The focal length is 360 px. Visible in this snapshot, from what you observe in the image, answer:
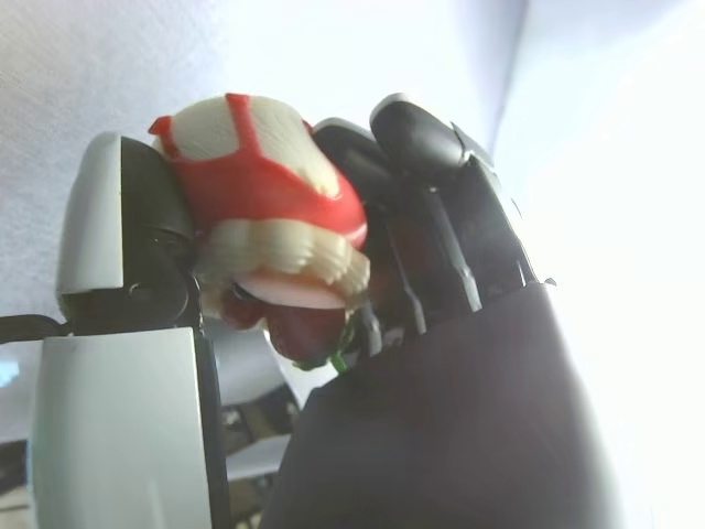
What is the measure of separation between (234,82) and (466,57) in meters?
0.149

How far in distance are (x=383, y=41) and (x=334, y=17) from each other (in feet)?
0.113

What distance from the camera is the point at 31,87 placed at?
0.127 metres

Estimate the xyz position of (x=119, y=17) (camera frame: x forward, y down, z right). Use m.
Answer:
(0.123, -0.092, -0.090)

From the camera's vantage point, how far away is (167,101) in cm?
15.9

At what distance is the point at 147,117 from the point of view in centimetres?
16.1

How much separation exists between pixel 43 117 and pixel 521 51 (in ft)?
0.895

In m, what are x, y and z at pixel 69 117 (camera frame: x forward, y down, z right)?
(0.143, -0.066, -0.124)

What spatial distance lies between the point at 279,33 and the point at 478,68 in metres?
0.148

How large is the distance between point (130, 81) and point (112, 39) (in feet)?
0.057

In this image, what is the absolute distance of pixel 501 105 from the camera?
302mm

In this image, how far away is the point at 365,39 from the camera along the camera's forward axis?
18.4cm

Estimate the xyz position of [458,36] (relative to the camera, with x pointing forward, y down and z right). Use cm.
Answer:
(21.5, -14.5, 4.8)

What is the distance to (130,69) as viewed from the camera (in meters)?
0.140

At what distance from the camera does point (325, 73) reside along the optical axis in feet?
0.621

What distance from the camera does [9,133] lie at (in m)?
0.136

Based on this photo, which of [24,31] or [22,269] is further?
[22,269]

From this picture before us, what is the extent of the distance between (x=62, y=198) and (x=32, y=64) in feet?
0.231

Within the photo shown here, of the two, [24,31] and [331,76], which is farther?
[331,76]

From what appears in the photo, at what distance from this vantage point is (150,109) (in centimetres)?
15.8
